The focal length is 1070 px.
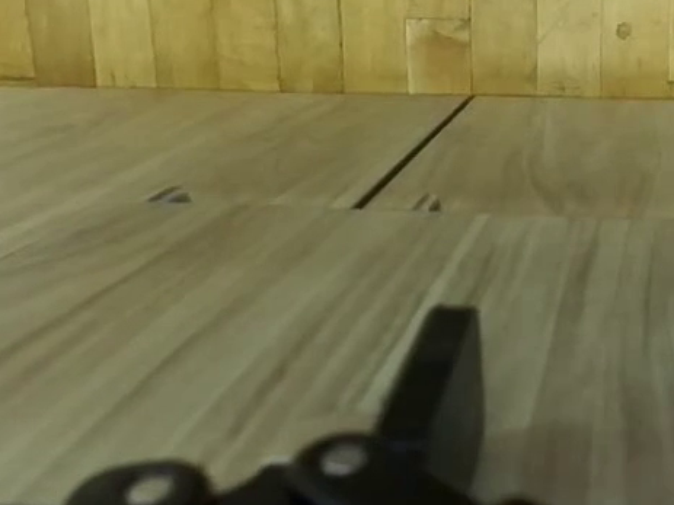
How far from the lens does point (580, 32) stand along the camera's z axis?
88.2 centimetres

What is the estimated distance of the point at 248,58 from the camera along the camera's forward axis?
97.9 centimetres

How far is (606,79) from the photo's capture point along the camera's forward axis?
884 millimetres

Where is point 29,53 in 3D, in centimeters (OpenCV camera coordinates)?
(-27.0, -18.1, 103.7)

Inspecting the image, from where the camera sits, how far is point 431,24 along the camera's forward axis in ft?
3.014

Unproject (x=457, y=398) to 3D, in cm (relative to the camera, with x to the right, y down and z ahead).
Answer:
(1.6, 1.9, 14.1)

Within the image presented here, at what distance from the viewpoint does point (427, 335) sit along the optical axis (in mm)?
145

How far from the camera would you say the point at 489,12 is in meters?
0.902

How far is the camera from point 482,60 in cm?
91.4

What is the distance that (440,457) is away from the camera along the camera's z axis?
0.128m

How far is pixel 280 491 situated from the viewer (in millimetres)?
123

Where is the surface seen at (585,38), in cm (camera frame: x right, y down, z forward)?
(21.0, -18.2, 88.2)
